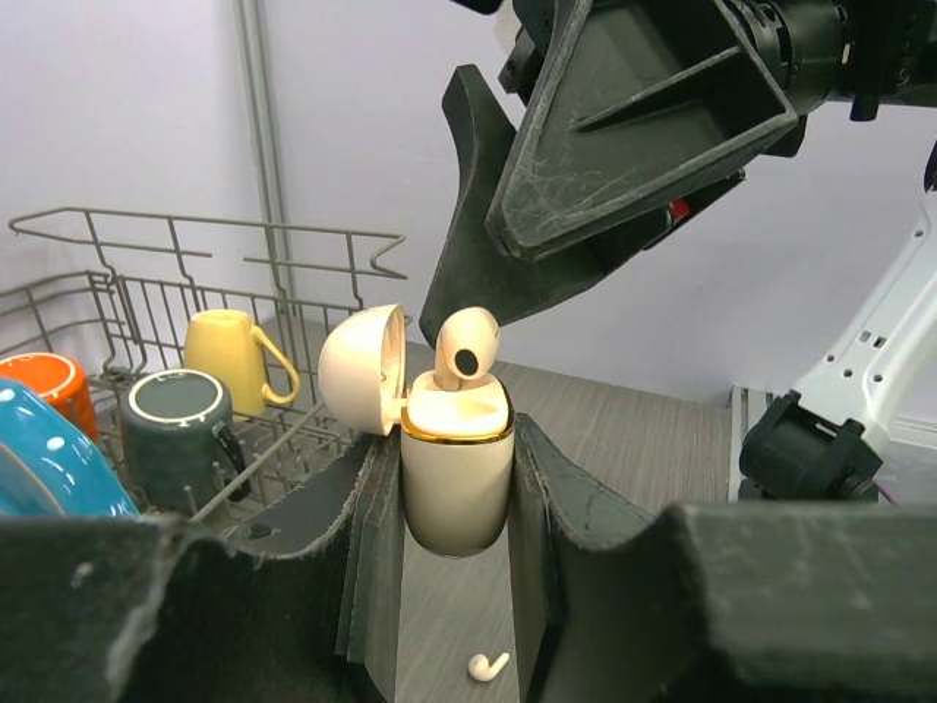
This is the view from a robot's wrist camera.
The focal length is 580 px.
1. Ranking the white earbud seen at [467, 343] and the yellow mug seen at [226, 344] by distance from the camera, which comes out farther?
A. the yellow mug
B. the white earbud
A. the yellow mug
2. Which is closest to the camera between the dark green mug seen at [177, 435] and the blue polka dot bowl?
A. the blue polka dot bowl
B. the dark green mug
A. the blue polka dot bowl
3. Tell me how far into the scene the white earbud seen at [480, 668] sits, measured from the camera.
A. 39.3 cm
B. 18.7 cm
A. 39.3 cm
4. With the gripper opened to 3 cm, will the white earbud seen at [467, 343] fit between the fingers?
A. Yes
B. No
A. Yes
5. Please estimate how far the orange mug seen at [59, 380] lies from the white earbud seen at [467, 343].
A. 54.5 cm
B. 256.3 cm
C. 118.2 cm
A. 54.5 cm
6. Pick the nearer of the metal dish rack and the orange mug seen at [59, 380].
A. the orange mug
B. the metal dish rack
A. the orange mug
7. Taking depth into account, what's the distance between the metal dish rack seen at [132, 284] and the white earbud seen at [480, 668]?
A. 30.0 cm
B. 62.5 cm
B. 62.5 cm
